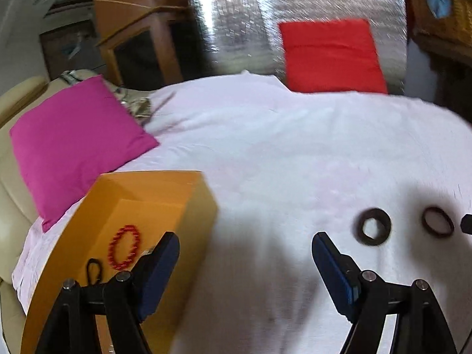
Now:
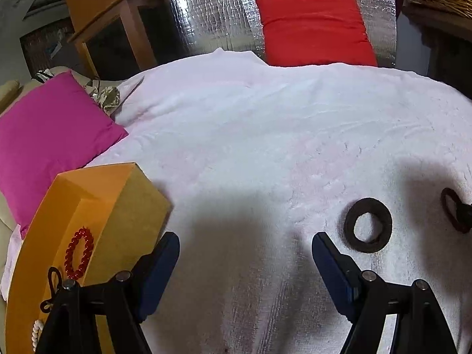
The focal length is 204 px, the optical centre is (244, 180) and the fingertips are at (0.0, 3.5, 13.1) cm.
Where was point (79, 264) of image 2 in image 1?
[127, 256]
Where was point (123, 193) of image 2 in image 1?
[191, 196]
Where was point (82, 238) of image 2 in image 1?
[127, 233]
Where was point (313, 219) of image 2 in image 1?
[332, 222]
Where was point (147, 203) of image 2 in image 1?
[206, 206]
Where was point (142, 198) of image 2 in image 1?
[203, 201]
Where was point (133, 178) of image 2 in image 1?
[200, 184]
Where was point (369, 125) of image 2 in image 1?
[378, 151]
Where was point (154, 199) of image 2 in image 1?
[210, 203]
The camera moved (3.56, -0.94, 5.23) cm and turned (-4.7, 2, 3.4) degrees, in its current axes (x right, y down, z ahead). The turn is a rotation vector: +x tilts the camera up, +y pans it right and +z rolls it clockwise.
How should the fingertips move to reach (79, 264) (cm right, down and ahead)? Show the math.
Match in image 1: (127, 256)
Lens distortion: too large to triangulate
Depth ≈ 16.6 cm
Right of the camera ≈ -19.3 cm
Down from the camera ≈ 9.9 cm
Offset = (right, down, depth) - fingertips = (-19.3, 9.9, 16.6) - (0.0, 3.5, 13.1) = (-19.3, 6.4, 3.5) cm
Would closing now pinch that exact spot? no
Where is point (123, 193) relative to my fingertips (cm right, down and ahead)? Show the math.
Match in image 1: (191, 196)
Lens distortion: too large to triangulate
Depth ≈ 13.9 cm
Right of the camera ≈ -9.4 cm
Down from the camera ≈ 1.0 cm
Offset = (right, down, depth) - fingertips = (-9.4, 1.0, 13.9) - (0.0, 3.5, 13.1) = (-9.4, -2.5, 0.8) cm
Would closing now pinch that exact spot? no
